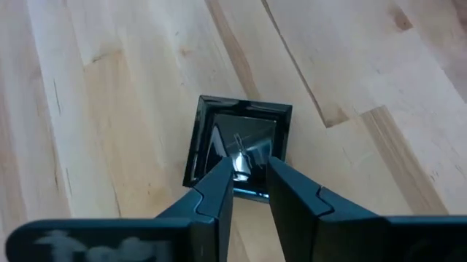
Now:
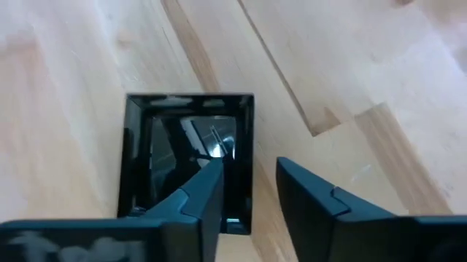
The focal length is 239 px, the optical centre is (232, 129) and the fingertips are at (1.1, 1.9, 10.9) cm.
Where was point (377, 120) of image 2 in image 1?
[378, 118]
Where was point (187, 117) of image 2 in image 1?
[240, 117]
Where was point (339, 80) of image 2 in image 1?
[349, 86]
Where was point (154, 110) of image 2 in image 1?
[215, 109]
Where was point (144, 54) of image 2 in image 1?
[200, 61]
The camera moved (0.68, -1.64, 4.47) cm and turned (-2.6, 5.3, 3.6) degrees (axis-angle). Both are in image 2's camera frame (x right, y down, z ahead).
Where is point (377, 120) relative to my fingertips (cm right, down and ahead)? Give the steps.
In image 1: (378, 118)
Lens distortion: small
With the camera's turn undone = (378, 118) rotated by (2.6, -5.3, -3.6) degrees = (348, 100)
Parallax in x = 348 − 377 = -29 px
Pixels from centre = 348 − 232 = 116 px
Depth = (focal length × move right − pixels from centre × move ahead) / parallax = (239 × 0.68 − 116 × 4.47) / (-29) = (162.52 − 518.52) / (-29) = -356 / (-29) = 12.3 cm
Right of the camera = (x − centre x) × depth / focal length = (377 − 232) × 12.3 / 239 = 7.5 cm
Down from the camera = (y − centre y) × depth / focal length = (120 − 129) × 12.3 / 239 = -0.5 cm
Offset = (right, down, depth) − fingertips = (7.5, -0.5, 12.3) − (1.1, 1.9, 10.9) = (6.4, -2.4, 1.4) cm
Between the fingers? no
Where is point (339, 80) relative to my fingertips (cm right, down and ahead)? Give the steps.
In image 1: (349, 86)
Lens distortion: small
With the camera's turn undone = (349, 86) rotated by (2.6, -5.3, -3.6) degrees = (321, 70)
Parallax in x = 321 − 339 = -18 px
Pixels from centre = 321 − 232 = 89 px
Depth = (focal length × move right − pixels from centre × move ahead) / parallax = (239 × 0.68 − 89 × 4.47) / (-18) = (162.52 − 397.83) / (-18) = -235.31 / (-18) = 13.1 cm
Right of the camera = (x − centre x) × depth / focal length = (339 − 232) × 13.1 / 239 = 5.9 cm
Down from the camera = (y − centre y) × depth / focal length = (80 − 129) × 13.1 / 239 = -2.7 cm
Offset = (right, down, depth) − fingertips = (5.9, -2.7, 13.1) − (1.1, 1.9, 10.9) = (4.8, -4.6, 2.2) cm
Between the fingers? no
